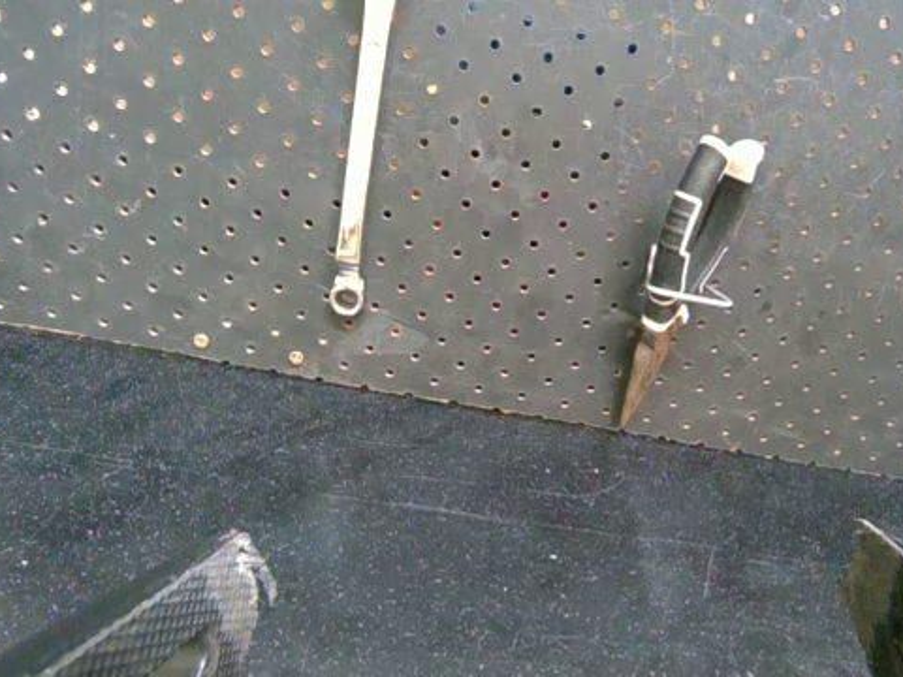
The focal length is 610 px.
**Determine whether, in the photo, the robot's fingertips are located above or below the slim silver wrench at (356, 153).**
below

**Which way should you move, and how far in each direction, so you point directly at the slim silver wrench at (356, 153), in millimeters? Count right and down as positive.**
-104, -23

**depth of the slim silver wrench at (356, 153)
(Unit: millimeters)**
300

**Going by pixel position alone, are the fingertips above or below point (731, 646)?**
above

